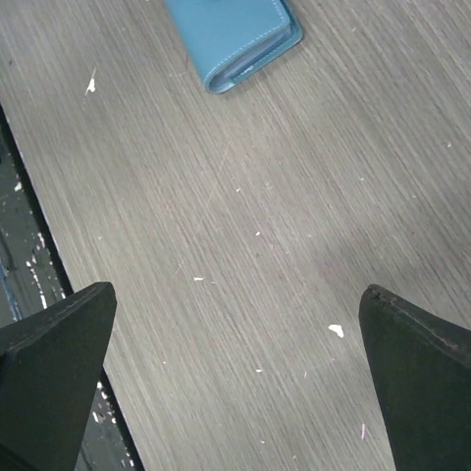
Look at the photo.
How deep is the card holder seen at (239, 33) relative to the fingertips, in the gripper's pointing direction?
19.6 centimetres

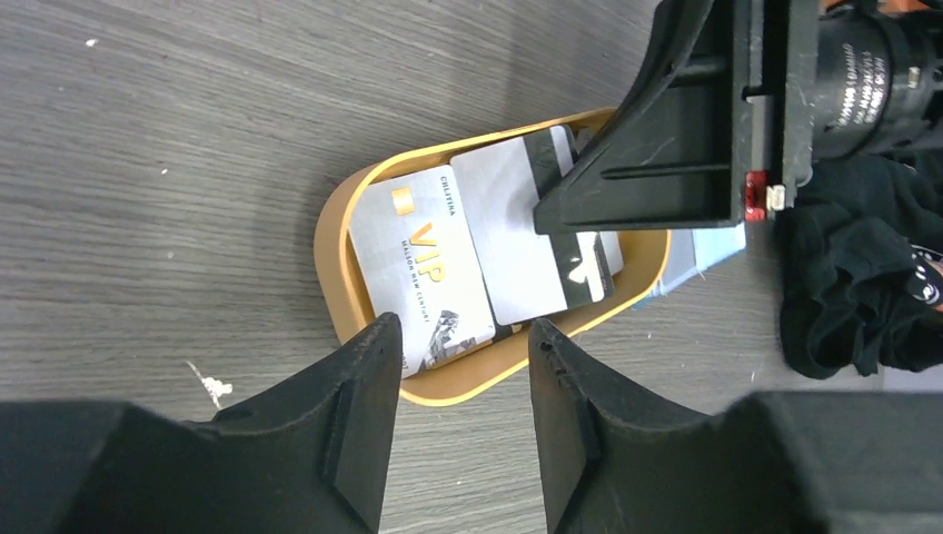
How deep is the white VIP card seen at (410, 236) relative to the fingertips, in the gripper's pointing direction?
6.4 centimetres

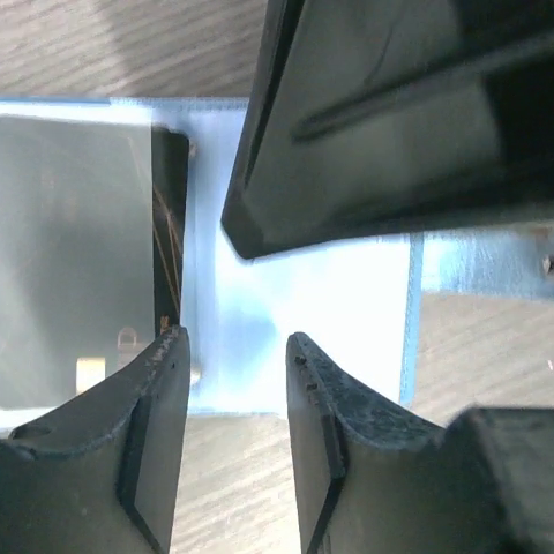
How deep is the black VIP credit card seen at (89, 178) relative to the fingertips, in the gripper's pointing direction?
3.6 centimetres

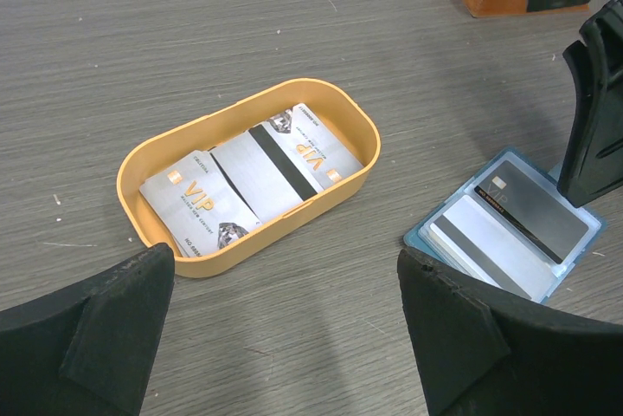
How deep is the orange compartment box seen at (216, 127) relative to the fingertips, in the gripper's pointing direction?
15.1 centimetres

